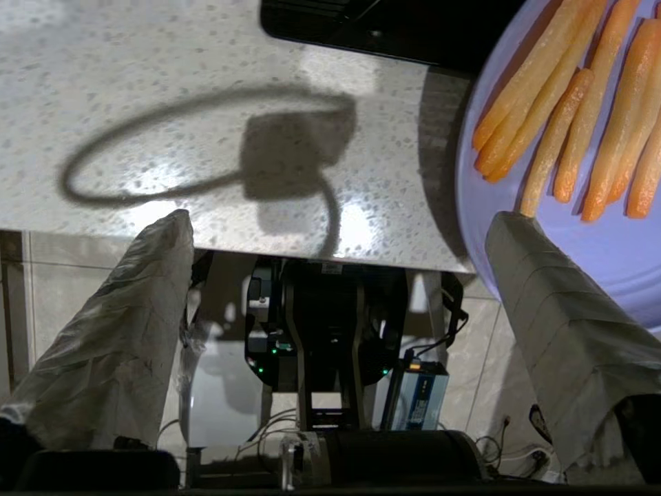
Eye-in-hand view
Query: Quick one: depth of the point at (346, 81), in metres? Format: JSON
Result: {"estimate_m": 0.214}
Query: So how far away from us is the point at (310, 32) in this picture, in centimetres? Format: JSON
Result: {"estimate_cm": 20.1}
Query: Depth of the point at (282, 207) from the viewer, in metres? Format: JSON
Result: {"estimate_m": 0.226}
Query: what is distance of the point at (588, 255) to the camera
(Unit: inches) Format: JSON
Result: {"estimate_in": 10.2}
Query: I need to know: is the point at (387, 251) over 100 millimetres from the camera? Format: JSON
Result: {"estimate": true}
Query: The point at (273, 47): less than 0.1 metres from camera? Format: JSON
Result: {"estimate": false}
